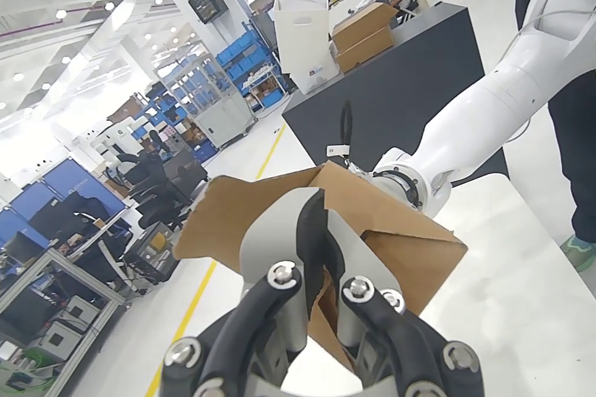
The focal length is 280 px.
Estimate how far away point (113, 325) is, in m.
2.681
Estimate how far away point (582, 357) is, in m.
0.316
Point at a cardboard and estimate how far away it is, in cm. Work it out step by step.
Position in the image: (381, 40)
Edges: (338, 65), (392, 34)
Size in the image = sqrt((392 - 338)^2 + (65 - 34)^2) = 62 px
True size: about 21.6 cm
Distance = focal length * true size / size in the image = 280 * 21.6 / 62 = 97.5 cm
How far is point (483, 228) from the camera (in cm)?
52.1
